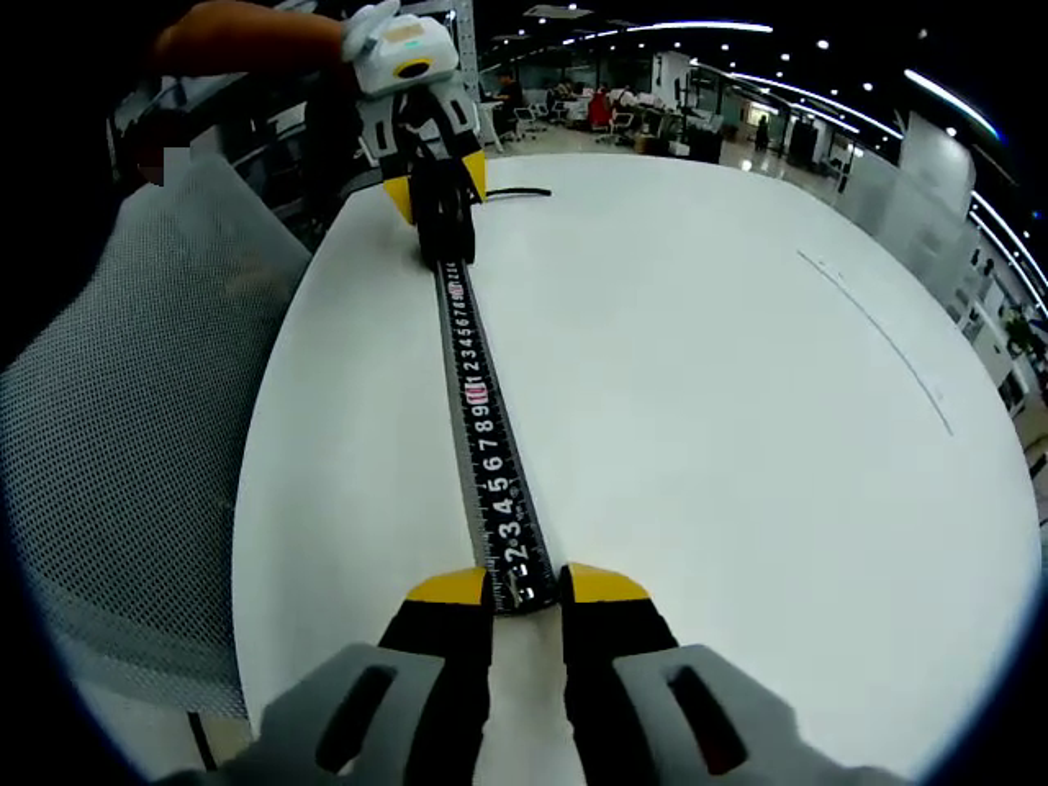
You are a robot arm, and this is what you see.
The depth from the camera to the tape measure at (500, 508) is 13 centimeters.
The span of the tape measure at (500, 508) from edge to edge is 3 centimeters.
